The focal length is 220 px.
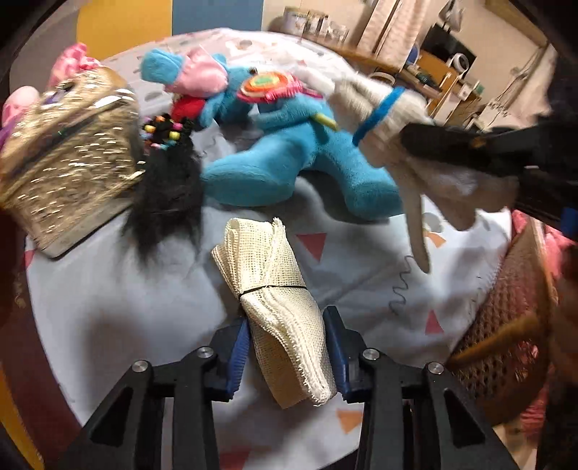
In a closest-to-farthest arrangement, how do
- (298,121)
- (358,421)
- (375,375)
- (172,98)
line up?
(375,375)
(358,421)
(298,121)
(172,98)

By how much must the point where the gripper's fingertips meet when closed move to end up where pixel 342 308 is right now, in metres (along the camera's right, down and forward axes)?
(0.037, 0.003, 0.011)

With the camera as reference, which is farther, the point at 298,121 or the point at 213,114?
the point at 213,114

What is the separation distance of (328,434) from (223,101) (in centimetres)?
30.9

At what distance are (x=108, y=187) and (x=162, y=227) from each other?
5.5 cm

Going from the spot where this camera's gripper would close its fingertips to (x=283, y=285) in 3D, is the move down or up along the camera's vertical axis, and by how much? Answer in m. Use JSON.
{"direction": "up", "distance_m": 0.018}

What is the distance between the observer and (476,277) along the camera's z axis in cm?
18.5

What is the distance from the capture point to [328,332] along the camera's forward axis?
0.309ft

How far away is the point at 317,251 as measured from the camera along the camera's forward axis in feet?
0.528

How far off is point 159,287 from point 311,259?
10.6 cm

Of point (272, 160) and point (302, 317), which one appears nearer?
point (302, 317)

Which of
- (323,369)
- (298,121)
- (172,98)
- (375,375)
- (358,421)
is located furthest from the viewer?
(172,98)

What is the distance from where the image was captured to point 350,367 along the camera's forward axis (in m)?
0.068

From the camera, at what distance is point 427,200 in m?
0.225

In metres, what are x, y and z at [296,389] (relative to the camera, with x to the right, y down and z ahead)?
(0.005, 0.067, 0.093)

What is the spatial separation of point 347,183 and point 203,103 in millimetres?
177

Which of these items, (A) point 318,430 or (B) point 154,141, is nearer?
(A) point 318,430

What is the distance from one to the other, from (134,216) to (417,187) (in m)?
0.165

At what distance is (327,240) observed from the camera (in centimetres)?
16.7

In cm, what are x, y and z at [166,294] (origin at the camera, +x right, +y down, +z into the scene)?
(-7.6, 2.6, 12.3)

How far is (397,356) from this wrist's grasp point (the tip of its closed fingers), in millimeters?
88

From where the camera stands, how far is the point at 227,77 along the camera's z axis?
0.183 metres

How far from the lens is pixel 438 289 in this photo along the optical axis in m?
0.165

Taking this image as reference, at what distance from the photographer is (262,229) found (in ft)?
0.402

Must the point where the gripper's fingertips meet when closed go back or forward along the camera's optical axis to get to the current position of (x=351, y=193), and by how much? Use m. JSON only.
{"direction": "forward", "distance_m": 0.031}

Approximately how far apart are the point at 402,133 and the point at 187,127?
0.179 metres

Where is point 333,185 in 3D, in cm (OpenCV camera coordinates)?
(4.4, -6.3, 19.9)
